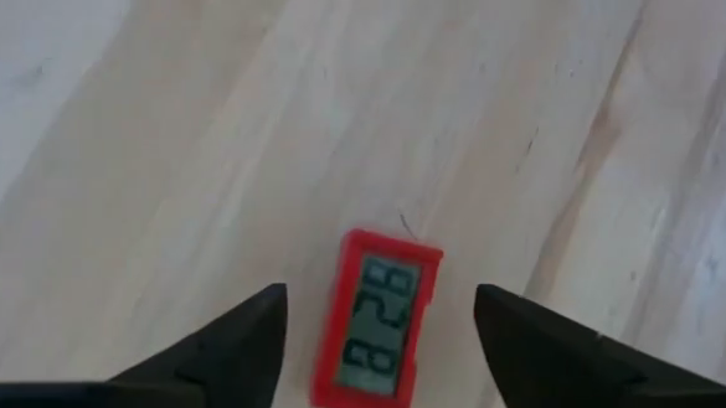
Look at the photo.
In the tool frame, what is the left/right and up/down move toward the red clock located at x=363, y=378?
0.3 centimeters left, then 4.3 centimeters down
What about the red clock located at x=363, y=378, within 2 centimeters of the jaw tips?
no
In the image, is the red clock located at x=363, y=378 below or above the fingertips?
below
